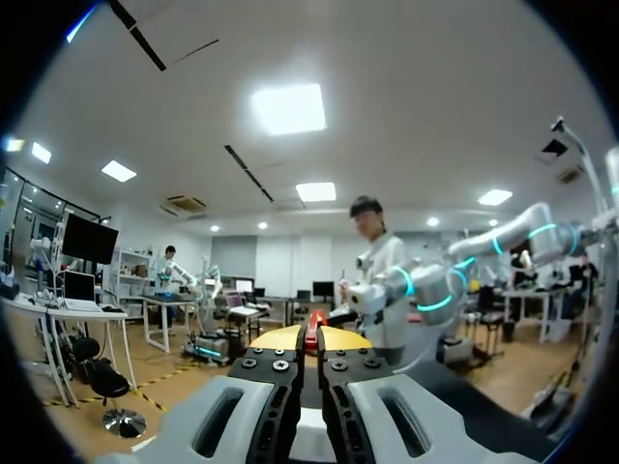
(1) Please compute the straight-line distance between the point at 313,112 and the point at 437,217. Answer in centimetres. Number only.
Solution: 378
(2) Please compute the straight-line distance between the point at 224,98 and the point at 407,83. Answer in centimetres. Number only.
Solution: 160
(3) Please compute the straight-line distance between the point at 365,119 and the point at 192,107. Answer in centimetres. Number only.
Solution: 171
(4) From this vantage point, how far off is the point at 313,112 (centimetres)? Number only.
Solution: 162
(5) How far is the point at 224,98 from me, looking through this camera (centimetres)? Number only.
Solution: 139
